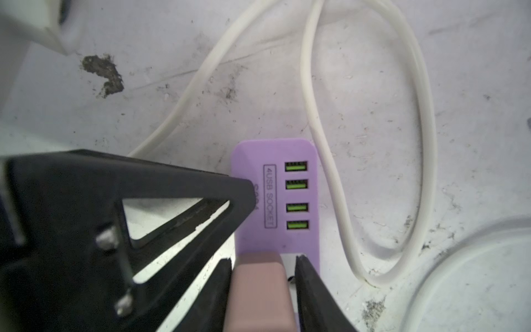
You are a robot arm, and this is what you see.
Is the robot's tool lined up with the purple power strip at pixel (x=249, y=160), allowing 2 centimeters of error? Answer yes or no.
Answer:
no
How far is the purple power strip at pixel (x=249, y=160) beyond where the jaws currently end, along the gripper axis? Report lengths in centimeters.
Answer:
around 2.8 centimeters
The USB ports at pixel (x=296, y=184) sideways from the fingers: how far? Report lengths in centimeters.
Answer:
2.0 centimeters to the right
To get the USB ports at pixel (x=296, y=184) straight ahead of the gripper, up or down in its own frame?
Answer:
up
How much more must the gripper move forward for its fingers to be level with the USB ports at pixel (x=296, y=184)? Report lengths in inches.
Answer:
around 0.9 inches
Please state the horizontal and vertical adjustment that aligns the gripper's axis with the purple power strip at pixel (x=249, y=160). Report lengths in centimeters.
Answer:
0.5 centimeters to the left, 4.2 centimeters up
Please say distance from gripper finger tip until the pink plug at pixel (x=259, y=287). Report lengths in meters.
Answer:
around 0.024 meters
